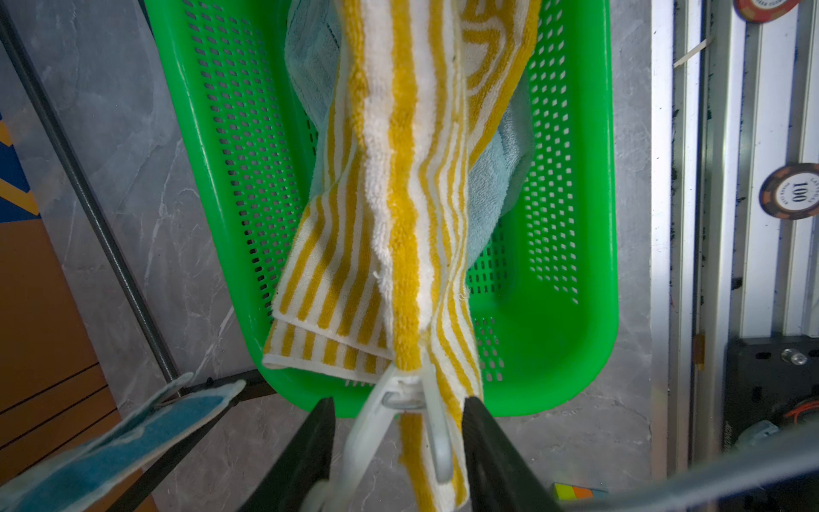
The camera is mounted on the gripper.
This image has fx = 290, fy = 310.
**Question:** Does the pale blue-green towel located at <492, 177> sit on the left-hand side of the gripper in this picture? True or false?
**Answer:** false

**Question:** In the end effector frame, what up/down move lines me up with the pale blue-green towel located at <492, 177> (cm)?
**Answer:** up 3.9 cm

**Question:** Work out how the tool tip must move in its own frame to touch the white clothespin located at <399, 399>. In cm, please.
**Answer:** left 0.1 cm, up 0.0 cm, forward 0.5 cm

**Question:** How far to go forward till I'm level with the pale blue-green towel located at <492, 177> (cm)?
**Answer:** 14.6 cm

